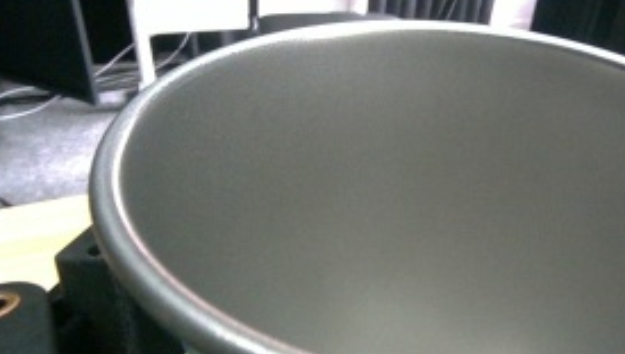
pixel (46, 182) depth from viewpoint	141.3 cm
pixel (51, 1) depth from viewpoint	138.0 cm
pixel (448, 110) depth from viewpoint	11.0 cm
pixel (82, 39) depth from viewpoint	141.2 cm
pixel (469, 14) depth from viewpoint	219.9 cm
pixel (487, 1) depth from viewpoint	217.8 cm
